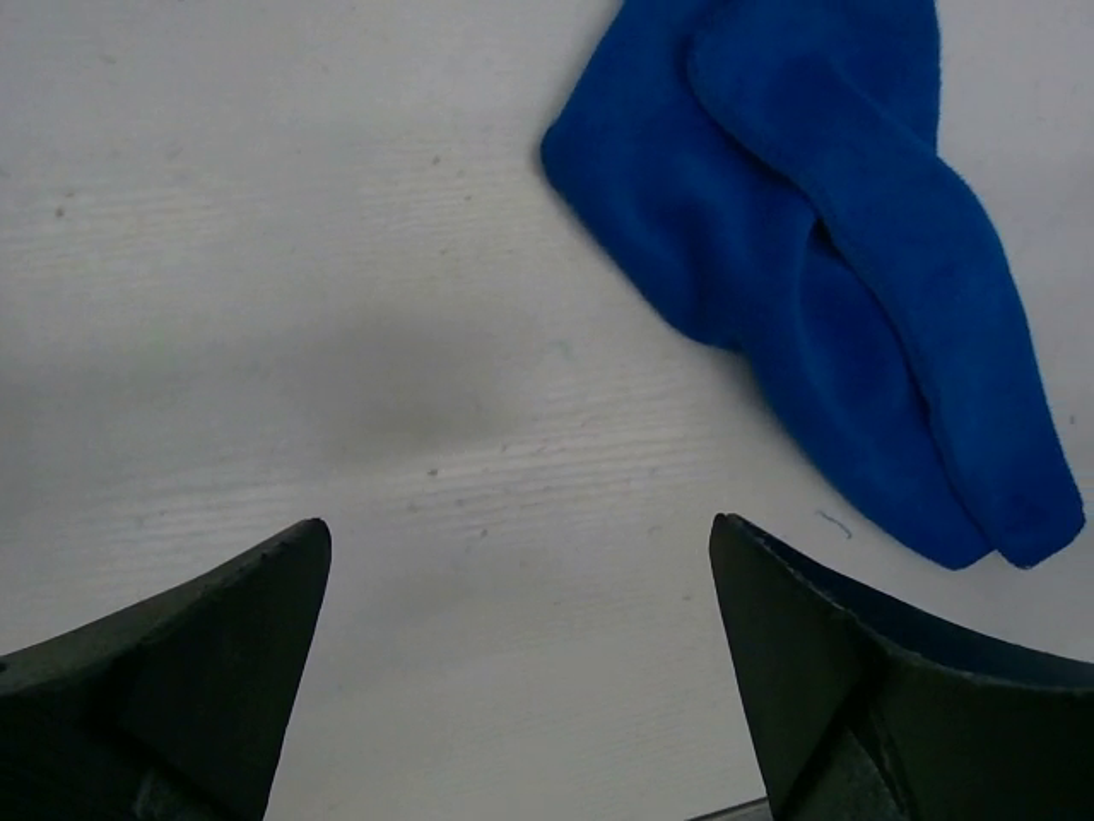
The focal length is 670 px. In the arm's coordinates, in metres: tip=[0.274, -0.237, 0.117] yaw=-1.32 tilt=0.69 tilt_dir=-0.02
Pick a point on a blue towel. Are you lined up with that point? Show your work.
Blue towel: at (742, 146)
Where the gripper would land if lowered straight down: (471, 432)
Gap right in the image ≈ 0.101 m
Gap up in the image ≈ 0.105 m
Image right, in the arm's axes = (cos(yaw), sin(yaw)) = (cos(-1.32), sin(-1.32)) = (0.248, -0.969)
Image up, in the arm's axes = (-sin(yaw), cos(yaw)) = (0.969, 0.248)
Move = gap right × image right + gap up × image up = 0.101 × (0.248, -0.969) + 0.105 × (0.969, 0.248) = (0.127, -0.072) m
Target = tip + move = (0.274, -0.237) + (0.127, -0.072) = (0.401, -0.309) m
Distance to move = √(0.127² + (-0.072)²) = 0.146 m
Lined up (within 0.02 m)? 0.146 ≥ 0.02, so no
